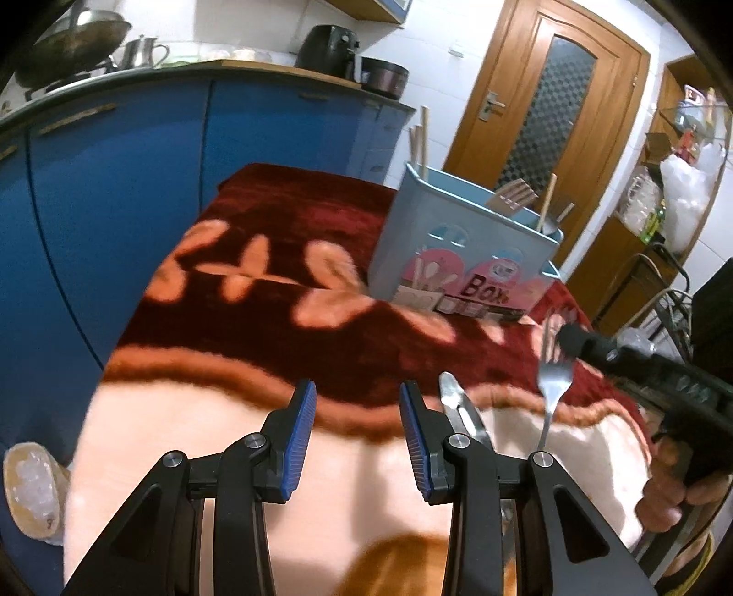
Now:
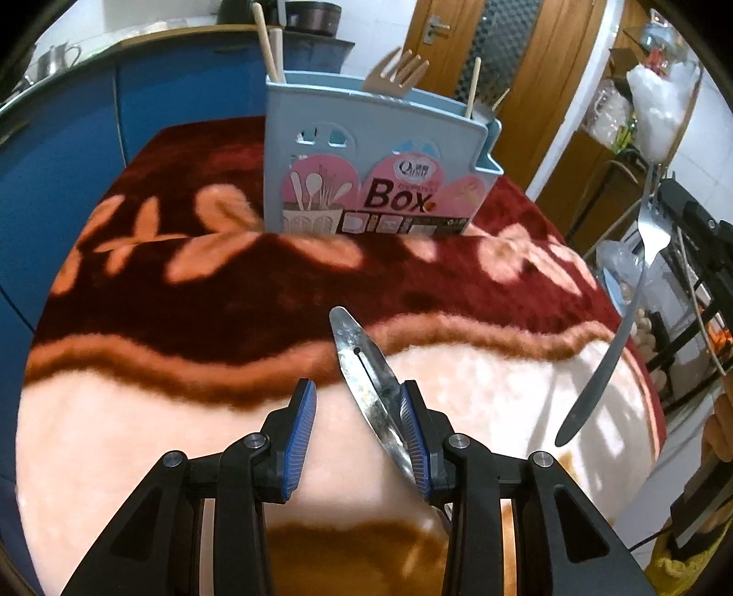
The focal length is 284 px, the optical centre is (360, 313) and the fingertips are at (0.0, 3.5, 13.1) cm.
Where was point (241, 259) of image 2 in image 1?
[362, 319]
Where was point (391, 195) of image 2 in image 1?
[481, 288]
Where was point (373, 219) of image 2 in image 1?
[462, 304]
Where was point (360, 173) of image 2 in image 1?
[466, 268]
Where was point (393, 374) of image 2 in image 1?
[485, 429]
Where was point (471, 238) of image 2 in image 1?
[526, 326]
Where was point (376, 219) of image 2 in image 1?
[464, 305]
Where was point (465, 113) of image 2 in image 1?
[538, 223]
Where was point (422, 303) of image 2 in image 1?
[497, 376]
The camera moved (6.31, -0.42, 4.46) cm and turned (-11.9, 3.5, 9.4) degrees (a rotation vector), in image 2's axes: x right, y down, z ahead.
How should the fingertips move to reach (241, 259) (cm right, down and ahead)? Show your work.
In image 1: (362, 319)
Lens distortion: too large to triangulate
Depth ≈ 17.0 cm
Right of the camera ≈ -7.7 cm
Down from the camera ≈ -3.5 cm
Offset = (right, down, depth) - fingertips = (-7.7, -3.5, 17.0) - (0.0, 3.5, 13.1) = (-7.7, -7.0, 3.9) cm
Would closing now pinch that exact spot? no
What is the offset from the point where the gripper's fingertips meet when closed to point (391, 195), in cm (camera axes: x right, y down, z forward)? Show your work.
In image 1: (481, 288)
Lens distortion: too large to triangulate
Depth ≈ 18.7 cm
Right of the camera ≈ 2.2 cm
Down from the camera ≈ -8.3 cm
Offset = (right, down, depth) - fingertips = (2.2, -8.3, 18.7) - (0.0, 3.5, 13.1) = (2.2, -11.8, 5.6) cm
Would closing now pinch that exact spot? no
